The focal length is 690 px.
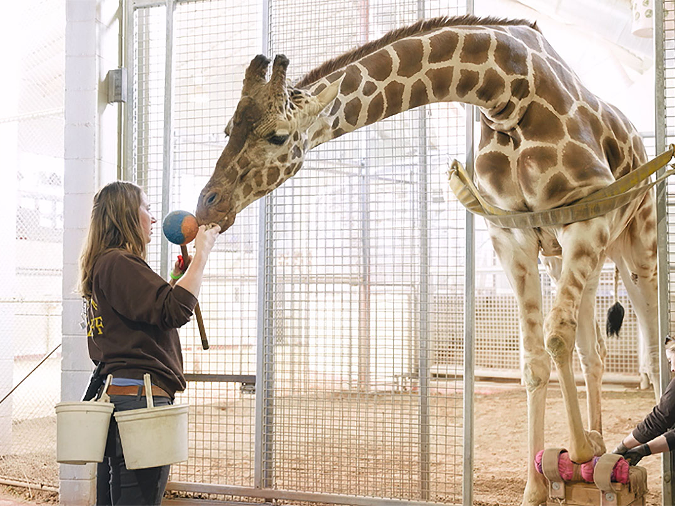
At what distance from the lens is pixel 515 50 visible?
310cm

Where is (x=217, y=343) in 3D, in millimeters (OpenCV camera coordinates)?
(-795, 602, 4657)

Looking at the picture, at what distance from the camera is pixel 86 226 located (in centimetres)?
443

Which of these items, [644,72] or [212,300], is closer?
[212,300]

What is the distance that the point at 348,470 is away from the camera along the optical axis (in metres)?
4.08

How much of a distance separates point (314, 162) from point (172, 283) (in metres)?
2.62

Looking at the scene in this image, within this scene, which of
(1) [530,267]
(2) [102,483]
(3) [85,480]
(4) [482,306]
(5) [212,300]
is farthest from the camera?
(4) [482,306]

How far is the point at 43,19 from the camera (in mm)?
7016

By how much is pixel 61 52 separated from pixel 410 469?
219 inches

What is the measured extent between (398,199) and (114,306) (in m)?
2.21

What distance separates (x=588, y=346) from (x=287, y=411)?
6.63 feet

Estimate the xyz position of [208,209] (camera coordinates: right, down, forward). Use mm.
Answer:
(-519, -174, 2836)

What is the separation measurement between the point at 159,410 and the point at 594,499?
1.89 metres

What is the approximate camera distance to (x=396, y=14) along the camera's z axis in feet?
13.9

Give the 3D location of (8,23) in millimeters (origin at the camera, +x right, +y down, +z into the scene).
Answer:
(-2946, -2060, 6397)

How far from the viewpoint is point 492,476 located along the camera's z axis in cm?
486

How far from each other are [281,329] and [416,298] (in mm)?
877

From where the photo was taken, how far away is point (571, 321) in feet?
9.54

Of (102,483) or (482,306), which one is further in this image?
(482,306)

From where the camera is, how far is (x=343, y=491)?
4.24m

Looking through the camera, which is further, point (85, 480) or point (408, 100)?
point (85, 480)

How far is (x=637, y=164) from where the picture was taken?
347cm

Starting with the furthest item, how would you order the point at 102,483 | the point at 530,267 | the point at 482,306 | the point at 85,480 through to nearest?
the point at 482,306, the point at 85,480, the point at 530,267, the point at 102,483
